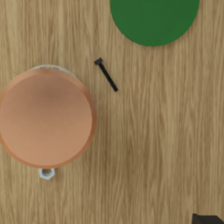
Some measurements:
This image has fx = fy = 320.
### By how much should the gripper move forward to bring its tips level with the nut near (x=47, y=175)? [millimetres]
About 230 mm, forward only.

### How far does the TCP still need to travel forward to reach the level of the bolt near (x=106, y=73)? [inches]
9.1 in.

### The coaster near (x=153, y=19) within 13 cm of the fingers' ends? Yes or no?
no

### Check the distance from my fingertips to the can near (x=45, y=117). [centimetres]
Looks like 12.7 cm.

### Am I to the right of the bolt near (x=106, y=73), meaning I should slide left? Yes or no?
no

